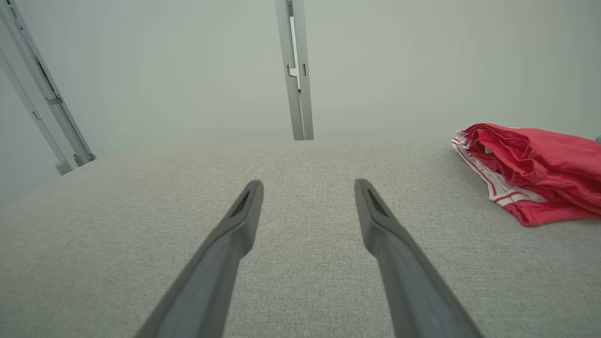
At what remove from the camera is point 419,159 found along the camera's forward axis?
387 mm

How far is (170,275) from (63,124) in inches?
49.15

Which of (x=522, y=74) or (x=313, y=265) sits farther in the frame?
(x=522, y=74)

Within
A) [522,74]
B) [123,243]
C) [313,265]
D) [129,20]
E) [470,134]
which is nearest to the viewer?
[313,265]

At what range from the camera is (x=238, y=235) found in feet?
0.27

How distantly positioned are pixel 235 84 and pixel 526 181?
0.80 m

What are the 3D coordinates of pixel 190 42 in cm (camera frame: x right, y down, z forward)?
(-37.2, -41.6, 76.5)

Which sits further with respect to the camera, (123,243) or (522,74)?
(522,74)

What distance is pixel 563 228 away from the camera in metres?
0.23

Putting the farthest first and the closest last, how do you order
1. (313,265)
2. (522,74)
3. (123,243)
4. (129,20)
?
(129,20) > (522,74) > (123,243) > (313,265)

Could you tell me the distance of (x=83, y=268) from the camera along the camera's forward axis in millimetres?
261

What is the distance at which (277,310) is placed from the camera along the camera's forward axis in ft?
0.66

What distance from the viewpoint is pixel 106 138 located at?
3.354 ft

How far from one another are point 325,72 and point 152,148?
540mm

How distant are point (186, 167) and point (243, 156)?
111mm

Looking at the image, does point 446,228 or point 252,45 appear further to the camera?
point 252,45

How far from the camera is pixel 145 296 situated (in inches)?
8.87

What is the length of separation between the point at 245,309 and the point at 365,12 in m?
0.74

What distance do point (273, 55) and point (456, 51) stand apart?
0.53 m

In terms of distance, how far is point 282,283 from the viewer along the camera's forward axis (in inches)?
8.68

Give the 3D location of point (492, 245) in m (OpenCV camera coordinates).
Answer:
(0.190, 0.079, 0.229)

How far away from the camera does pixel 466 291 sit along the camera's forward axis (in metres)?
0.20

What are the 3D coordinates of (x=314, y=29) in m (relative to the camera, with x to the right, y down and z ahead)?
(0.037, -0.404, 0.680)
